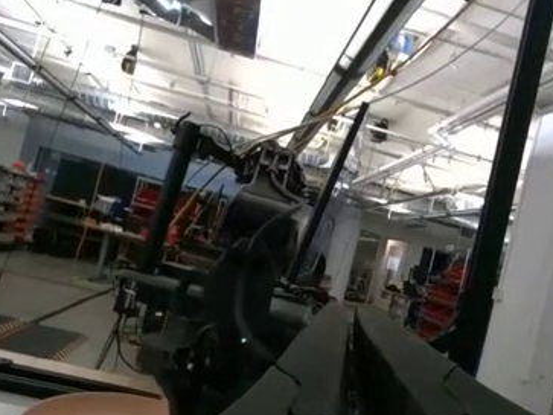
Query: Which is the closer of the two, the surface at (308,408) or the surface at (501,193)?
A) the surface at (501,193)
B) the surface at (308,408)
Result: B)
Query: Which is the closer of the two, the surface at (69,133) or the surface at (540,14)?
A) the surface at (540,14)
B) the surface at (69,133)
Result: A)
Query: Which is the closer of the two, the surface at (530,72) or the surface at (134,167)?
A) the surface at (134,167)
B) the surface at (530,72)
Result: B)
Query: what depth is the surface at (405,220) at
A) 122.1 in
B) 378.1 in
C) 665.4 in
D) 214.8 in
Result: D)
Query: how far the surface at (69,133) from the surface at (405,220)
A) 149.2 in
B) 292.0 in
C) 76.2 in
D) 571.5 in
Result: A)
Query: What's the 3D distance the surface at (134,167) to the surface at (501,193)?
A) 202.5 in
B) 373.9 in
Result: A)
